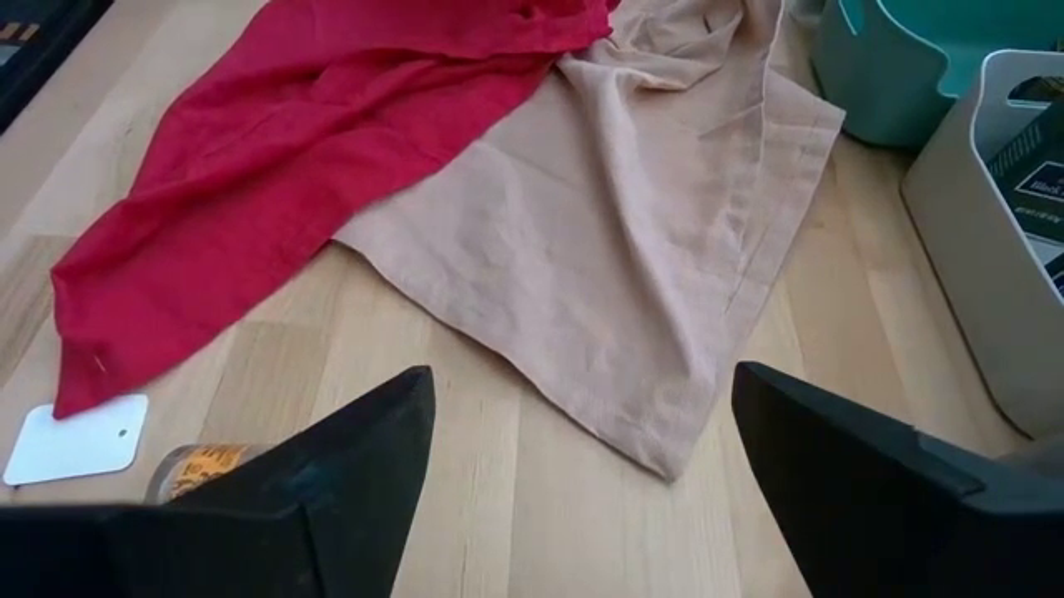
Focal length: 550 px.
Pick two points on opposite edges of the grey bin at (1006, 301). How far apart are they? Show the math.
True size ≈ 16.1 cm
Edge pixels: (983, 62), (983, 376)
Apparent size = 376 - 62 = 314 px
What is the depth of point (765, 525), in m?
0.23
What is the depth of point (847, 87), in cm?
34.6
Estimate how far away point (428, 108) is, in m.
0.34
